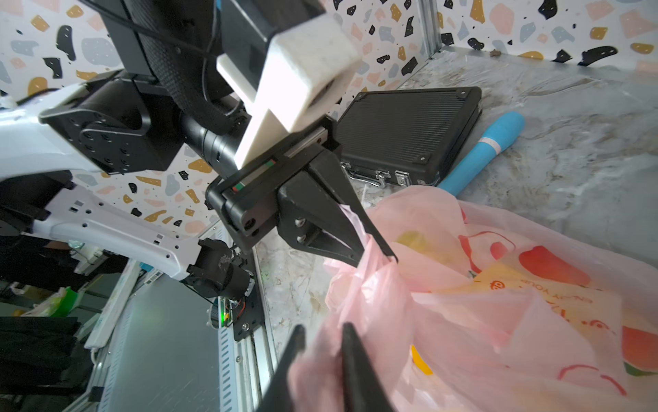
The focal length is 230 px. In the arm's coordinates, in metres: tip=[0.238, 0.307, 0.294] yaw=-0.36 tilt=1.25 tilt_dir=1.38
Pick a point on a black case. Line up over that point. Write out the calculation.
Black case: pixel (403, 132)
Where the gripper would land: (430, 400)
Offset right in the picture ≈ 0.072 m (measured parallel to the ground, though from here the point appears left of the landing spot)
Offset up in the picture ≈ 0.381 m
Picture right, in the arm's axes = (cos(yaw), sin(yaw)) = (cos(-0.36), sin(-0.36)) = (0.936, -0.352)
Picture up, in the arm's axes = (-sin(yaw), cos(yaw)) = (0.352, 0.936)
Move = offset right × picture right + offset up × picture up = 0.072 × (0.936, -0.352) + 0.381 × (0.352, 0.936) = (0.202, 0.331) m
Target = tip + move = (0.238, 0.307) + (0.202, 0.331) = (0.440, 0.638) m
Distance to move = √(0.202² + 0.331²) = 0.388 m
Lined up to begin with (within 0.02 m)? 0.388 ≥ 0.02, so no
